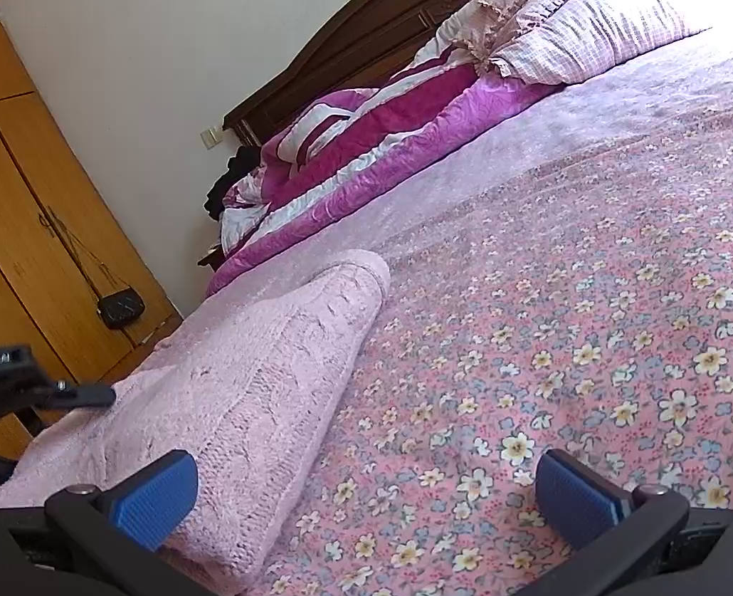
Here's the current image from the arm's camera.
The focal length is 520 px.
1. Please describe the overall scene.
The view is tilted and shows a bedroom with a bed, a dark wooden headboard, rumpled bedding and wooden cabinet doors to the left. A folded knitted item lies on the flower-patterned sheet, and a small black bag hangs from a cabinet door. The two jaws of a gripper are visible at the bottom.
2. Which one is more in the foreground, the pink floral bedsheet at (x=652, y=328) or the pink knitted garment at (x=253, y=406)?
the pink floral bedsheet
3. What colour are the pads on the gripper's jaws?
The pads on the gripper's jaws are blue.
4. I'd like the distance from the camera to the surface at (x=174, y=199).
around 252.2 cm
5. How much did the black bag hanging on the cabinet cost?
I can't tell from the photo how much the bag cost.
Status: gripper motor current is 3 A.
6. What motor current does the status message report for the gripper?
The status message reports a gripper motor current of 3 A.
